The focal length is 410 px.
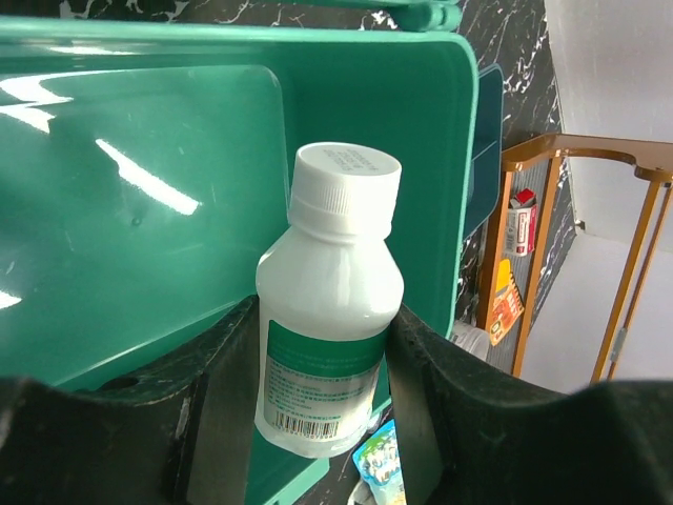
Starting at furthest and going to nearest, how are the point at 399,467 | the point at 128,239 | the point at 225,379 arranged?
the point at 399,467 → the point at 128,239 → the point at 225,379

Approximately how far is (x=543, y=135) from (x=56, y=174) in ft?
1.907

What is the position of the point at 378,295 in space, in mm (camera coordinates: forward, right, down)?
(114, 14, 11)

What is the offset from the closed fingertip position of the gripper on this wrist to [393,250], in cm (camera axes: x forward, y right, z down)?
(7.5, 3.7, -2.1)

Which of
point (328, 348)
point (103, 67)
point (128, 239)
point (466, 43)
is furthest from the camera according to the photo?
point (128, 239)

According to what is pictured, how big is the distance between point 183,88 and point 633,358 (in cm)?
89.6

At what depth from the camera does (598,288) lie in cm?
82.2

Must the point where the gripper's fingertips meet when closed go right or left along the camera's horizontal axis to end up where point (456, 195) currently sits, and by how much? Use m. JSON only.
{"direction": "right", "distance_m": 0.061}

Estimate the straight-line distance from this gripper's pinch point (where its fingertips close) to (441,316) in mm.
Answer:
89

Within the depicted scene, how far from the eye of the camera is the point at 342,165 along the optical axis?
4.16 inches

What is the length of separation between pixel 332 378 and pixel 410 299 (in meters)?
0.115

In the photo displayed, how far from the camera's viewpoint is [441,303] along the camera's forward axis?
21.2 cm

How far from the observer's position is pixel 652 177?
1.287ft

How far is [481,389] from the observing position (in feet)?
0.232

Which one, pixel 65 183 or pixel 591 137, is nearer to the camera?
pixel 65 183

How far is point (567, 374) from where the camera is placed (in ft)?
2.514

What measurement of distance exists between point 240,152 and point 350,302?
0.517ft

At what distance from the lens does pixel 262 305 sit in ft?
0.405

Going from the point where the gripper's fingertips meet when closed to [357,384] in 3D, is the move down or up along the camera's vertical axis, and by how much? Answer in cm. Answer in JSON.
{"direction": "down", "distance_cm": 2.0}

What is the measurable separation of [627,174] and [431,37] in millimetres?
724

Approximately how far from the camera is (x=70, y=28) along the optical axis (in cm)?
8.3

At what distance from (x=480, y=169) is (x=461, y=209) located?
0.285 meters

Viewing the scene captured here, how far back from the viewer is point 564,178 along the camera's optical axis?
69.1cm

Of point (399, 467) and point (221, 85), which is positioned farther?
point (399, 467)

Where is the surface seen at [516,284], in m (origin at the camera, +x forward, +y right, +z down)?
(0.626, 0.286, 0.045)

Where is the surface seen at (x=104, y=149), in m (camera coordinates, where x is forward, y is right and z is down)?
(0.189, -0.103, -0.049)

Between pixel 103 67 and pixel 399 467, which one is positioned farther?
pixel 399 467
